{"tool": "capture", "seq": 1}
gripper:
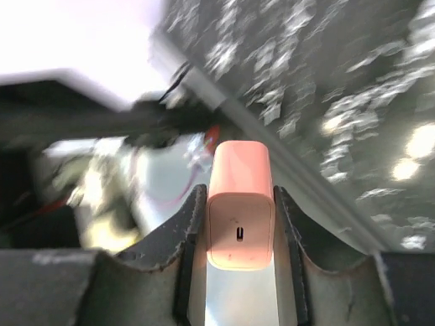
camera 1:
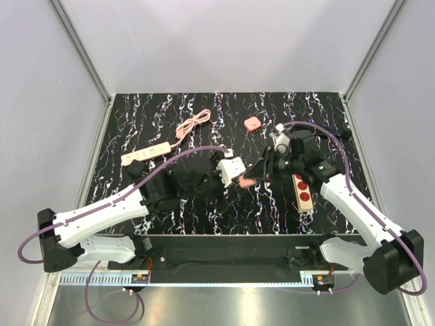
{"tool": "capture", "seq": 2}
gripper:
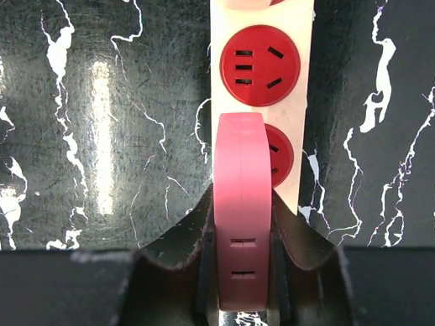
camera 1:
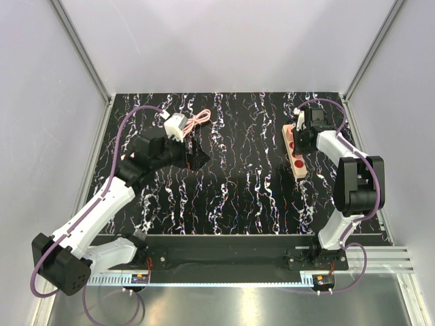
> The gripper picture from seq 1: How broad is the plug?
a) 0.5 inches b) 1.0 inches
b) 1.0 inches
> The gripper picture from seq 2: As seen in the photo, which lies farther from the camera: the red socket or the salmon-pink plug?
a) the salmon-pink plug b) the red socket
b) the red socket
